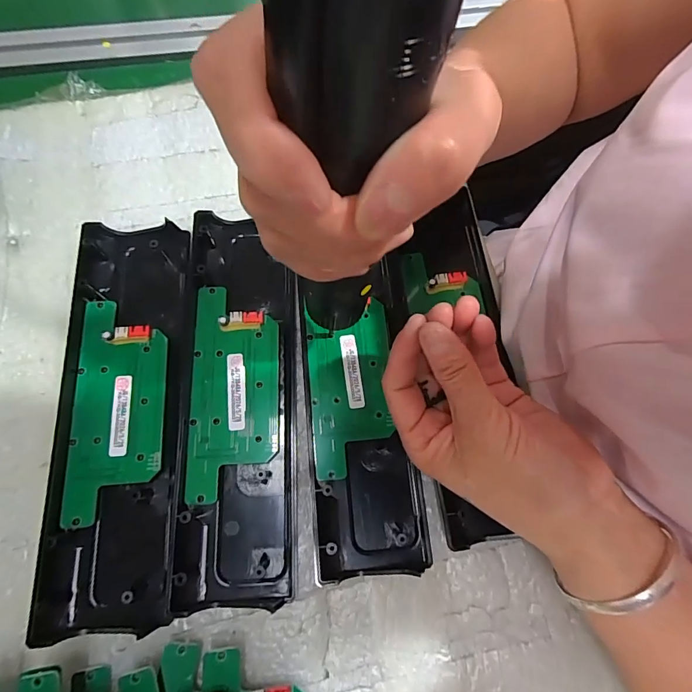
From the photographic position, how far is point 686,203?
0.439 feet

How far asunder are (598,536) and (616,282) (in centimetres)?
10.8

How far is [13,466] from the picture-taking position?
24.8 cm

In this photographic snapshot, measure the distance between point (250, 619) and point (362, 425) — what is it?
128 millimetres

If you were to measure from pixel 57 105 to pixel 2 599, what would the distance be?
35.4 centimetres

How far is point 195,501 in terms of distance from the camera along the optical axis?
0.237 metres

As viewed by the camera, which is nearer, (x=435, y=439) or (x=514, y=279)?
(x=435, y=439)

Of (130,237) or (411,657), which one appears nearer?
(411,657)

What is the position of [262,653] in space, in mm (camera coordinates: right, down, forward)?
(-46, 171, 224)

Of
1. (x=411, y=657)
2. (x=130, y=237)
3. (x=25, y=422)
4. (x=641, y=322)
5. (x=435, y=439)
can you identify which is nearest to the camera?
(x=641, y=322)

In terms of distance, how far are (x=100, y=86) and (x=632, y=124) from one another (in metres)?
0.393

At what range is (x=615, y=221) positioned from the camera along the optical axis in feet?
0.545

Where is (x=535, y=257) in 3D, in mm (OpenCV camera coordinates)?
(131, -61, 278)

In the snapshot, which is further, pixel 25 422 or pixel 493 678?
pixel 25 422

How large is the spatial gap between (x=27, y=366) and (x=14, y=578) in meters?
0.126

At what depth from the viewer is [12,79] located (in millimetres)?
341

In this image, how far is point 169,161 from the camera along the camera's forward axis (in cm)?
31.3

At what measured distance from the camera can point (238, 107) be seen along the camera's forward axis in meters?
0.091

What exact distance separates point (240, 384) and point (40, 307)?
0.151 m

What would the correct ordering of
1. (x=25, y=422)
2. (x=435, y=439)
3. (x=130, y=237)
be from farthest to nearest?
(x=130, y=237), (x=25, y=422), (x=435, y=439)

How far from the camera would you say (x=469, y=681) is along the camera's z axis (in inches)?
8.99

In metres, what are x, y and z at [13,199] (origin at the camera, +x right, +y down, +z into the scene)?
(-0.246, -0.108, 0.297)

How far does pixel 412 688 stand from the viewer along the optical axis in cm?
22.5
